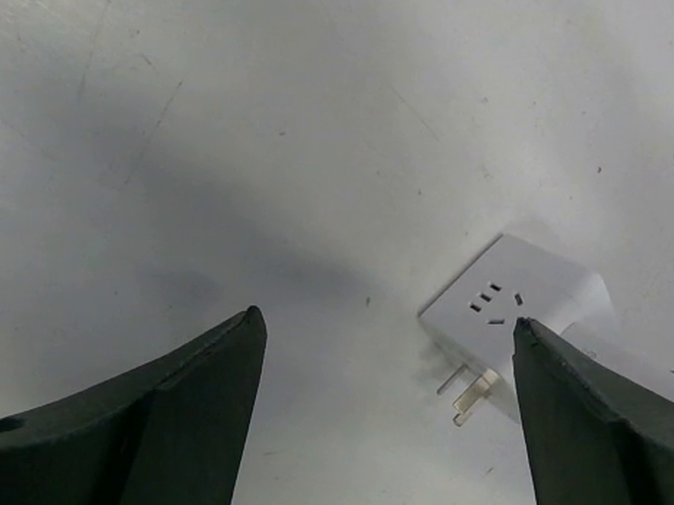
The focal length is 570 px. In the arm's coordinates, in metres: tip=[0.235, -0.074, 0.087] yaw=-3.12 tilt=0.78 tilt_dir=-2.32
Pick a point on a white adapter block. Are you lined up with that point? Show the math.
White adapter block: pixel (505, 293)
Where the gripper would land if lowered straight down: (275, 246)
Gap right in the image ≈ 0.088 m
Gap up in the image ≈ -0.029 m
Image right, in the arm's axes = (cos(yaw), sin(yaw)) = (cos(-3.12), sin(-3.12)) = (-1.000, -0.022)
Image up, in the arm's axes = (-sin(yaw), cos(yaw)) = (0.022, -1.000)
Move = gap right × image right + gap up × image up = 0.088 × (-1.000, -0.022) + (-0.029) × (0.022, -1.000) = (-0.089, 0.027) m
Goal = tip + move = (0.235, -0.074) + (-0.089, 0.027) = (0.146, -0.047) m
Distance to move = √((-0.089)² + 0.027²) = 0.093 m
Lined up (within 0.02 m)? 0.093 ≥ 0.02, so no
